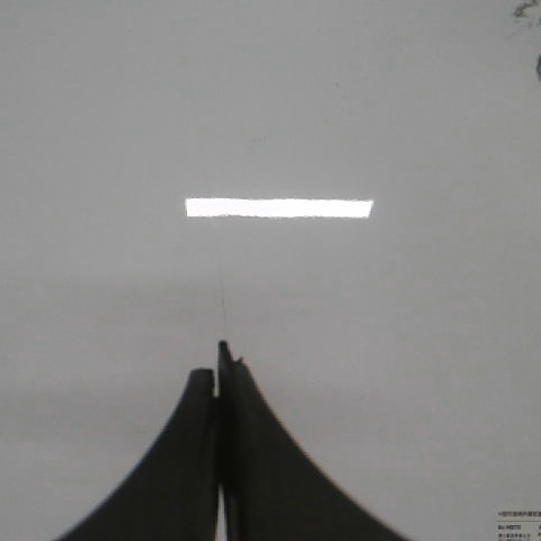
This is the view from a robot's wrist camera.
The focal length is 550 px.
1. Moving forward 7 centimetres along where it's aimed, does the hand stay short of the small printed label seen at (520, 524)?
Yes.
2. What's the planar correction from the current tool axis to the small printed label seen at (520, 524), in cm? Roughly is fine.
16 centimetres right, then 16 centimetres down.
